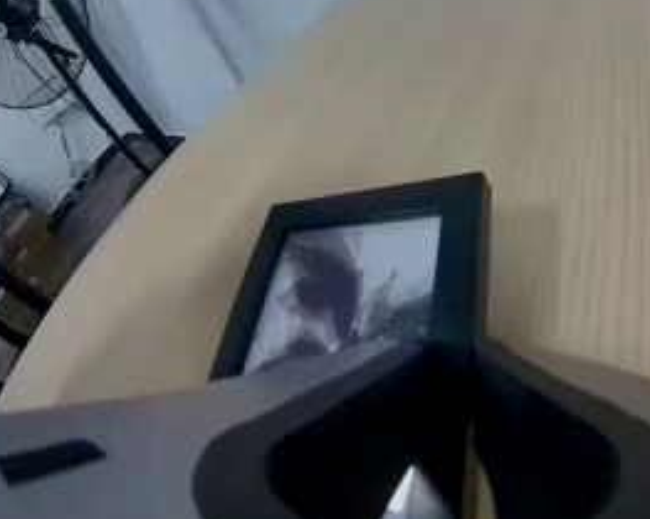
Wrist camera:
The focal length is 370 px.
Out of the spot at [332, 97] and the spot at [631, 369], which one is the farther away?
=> spot at [332, 97]
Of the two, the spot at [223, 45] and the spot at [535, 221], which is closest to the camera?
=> spot at [535, 221]
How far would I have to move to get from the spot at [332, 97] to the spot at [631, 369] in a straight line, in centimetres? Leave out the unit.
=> 27.7
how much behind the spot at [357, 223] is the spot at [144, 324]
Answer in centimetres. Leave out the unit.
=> 8.9
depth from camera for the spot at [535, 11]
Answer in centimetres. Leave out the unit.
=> 24.3
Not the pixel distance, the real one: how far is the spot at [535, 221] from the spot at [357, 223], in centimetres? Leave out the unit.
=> 8.4
